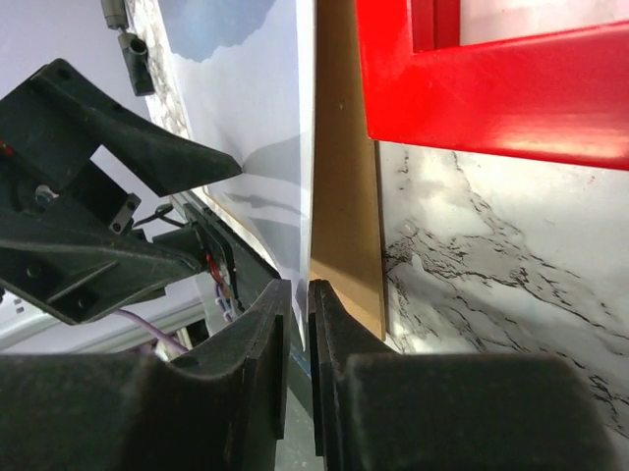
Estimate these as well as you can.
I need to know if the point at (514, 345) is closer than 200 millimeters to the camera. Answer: Yes
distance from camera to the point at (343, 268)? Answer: Its depth is about 7.2 inches.
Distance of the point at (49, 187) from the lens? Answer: Approximately 8.8 inches.
